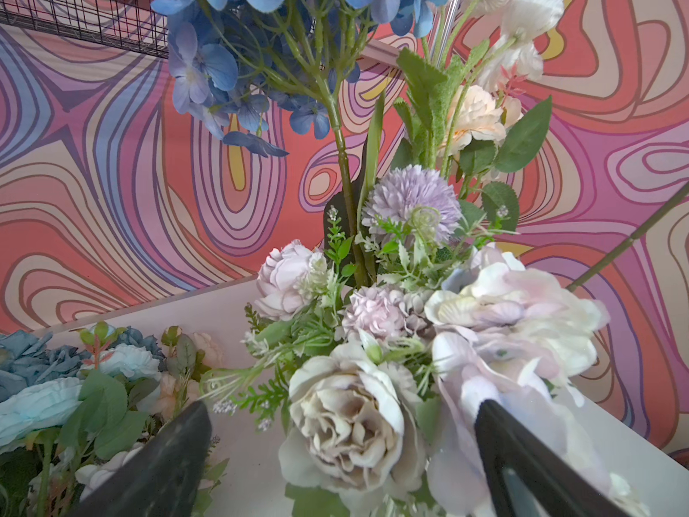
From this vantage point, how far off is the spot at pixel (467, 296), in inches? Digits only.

5.0

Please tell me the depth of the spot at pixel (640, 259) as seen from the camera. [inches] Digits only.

19.3

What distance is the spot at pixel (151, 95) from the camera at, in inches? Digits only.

16.4

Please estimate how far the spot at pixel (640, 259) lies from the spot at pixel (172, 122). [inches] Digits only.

31.4

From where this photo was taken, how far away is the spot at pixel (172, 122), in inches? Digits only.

17.6

